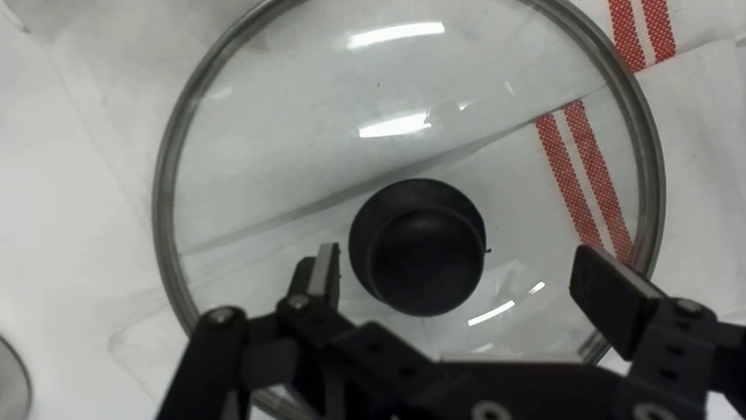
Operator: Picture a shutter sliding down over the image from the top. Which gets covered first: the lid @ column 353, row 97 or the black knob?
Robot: the lid
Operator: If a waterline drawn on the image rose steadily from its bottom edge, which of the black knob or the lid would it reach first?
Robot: the black knob
